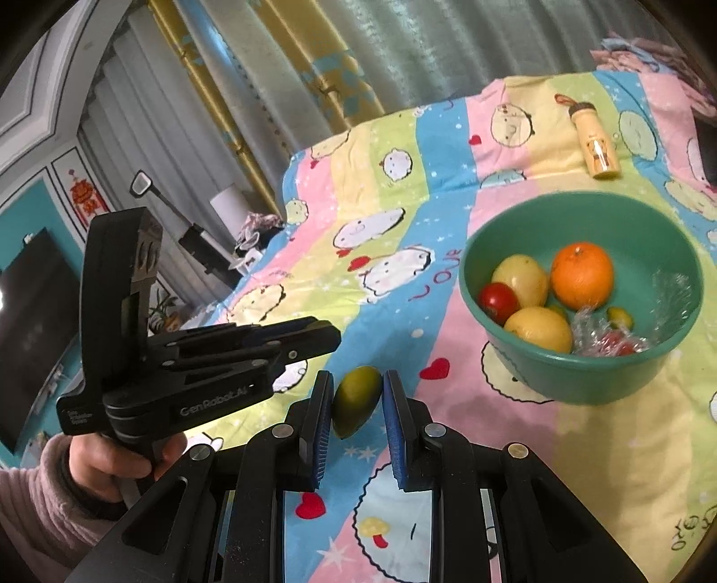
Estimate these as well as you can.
Prompt: Give me the range from the camera to the spot at <391, 475>. Answer in centimetres. Format: JSON
Response: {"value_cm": 17.0}

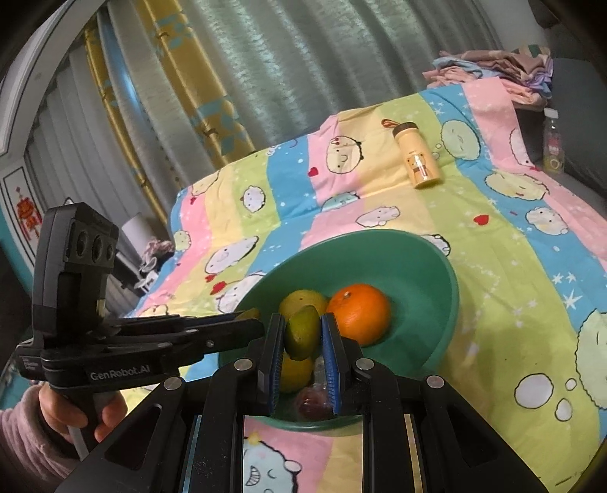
Prompt: Give me the range from the camera to the spot at <305, 427>. Answer in centimetres. Format: JSON
Response: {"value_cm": 9.9}

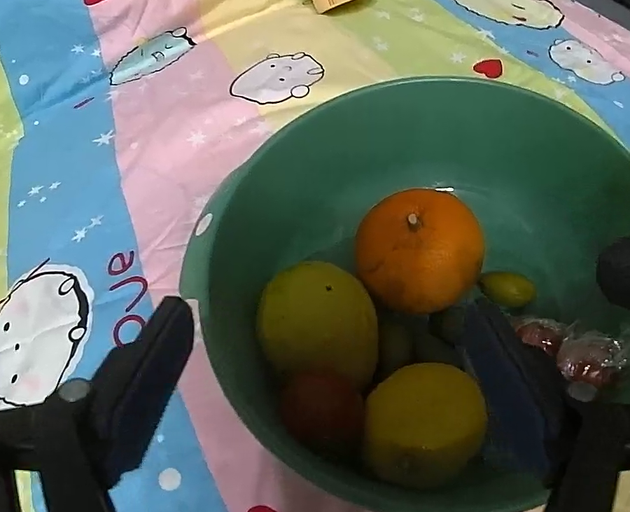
Prompt: Give me the range from the camera to the spot at <519, 173>. Answer in centimetres. Format: JSON
Response: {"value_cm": 22.4}

